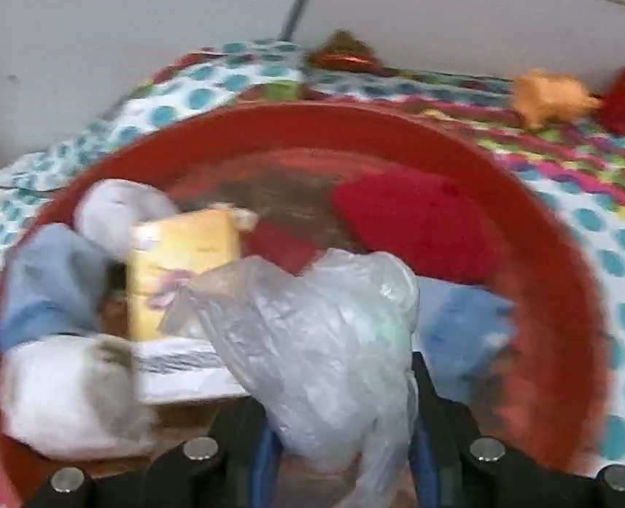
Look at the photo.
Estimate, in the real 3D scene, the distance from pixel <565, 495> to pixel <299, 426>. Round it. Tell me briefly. Straight line: 6 cm.
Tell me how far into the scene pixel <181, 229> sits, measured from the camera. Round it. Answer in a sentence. It's 20 cm away.
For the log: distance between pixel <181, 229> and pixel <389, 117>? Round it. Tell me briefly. Roughly 17 cm.
